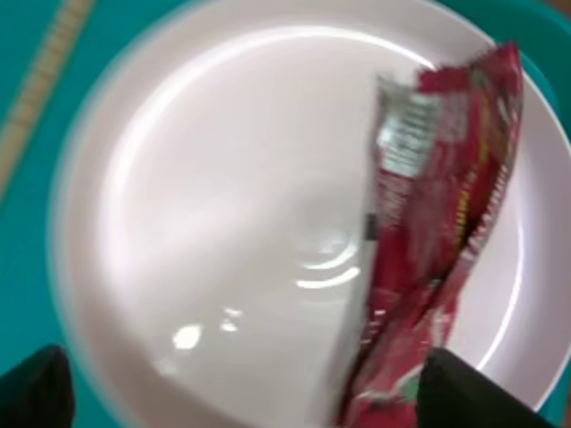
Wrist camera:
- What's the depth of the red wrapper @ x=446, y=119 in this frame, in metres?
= 0.206
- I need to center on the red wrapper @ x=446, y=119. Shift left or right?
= right
